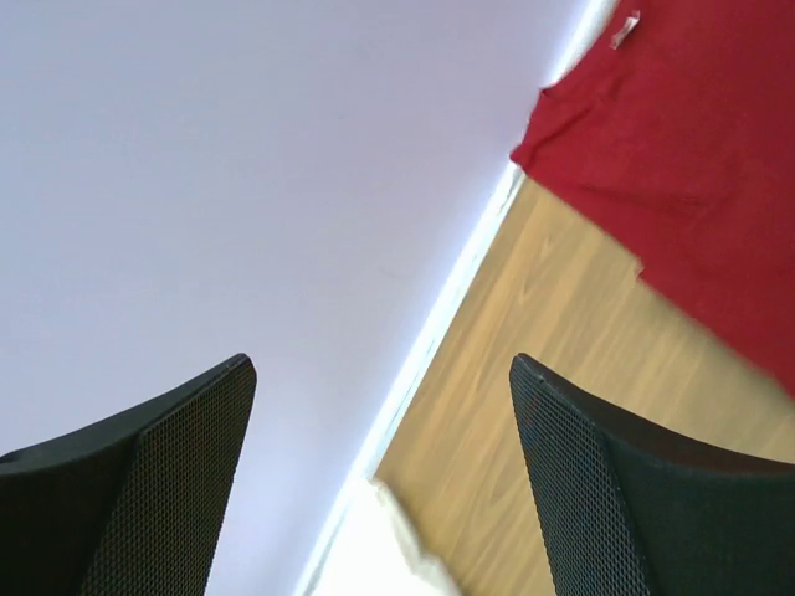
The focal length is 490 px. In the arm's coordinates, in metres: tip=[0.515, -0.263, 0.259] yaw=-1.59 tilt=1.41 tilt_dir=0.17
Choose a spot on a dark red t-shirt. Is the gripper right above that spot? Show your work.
Dark red t-shirt: at (663, 137)
Where the gripper would land: (697, 443)
Gap right in the image ~ 0.035 m (measured parallel to the ground, though from here the point appears left of the landing spot)
Gap up in the image ~ 0.203 m
Image right, in the arm's axes = (cos(yaw), sin(yaw)) = (cos(-1.59), sin(-1.59)) = (-0.019, -1.000)
Image up, in the arm's axes = (-sin(yaw), cos(yaw)) = (1.000, -0.019)
Move = gap right * image right + gap up * image up = 0.035 * (-0.019, -1.000) + 0.203 * (1.000, -0.019) = (0.202, -0.039) m
Target = tip + move = (0.515, -0.263) + (0.202, -0.039) = (0.717, -0.302) m
Length of the move = sqrt(0.202**2 + (-0.039)**2) = 0.206 m
Lined up (within 0.02 m)? 0.206 >= 0.02, so no
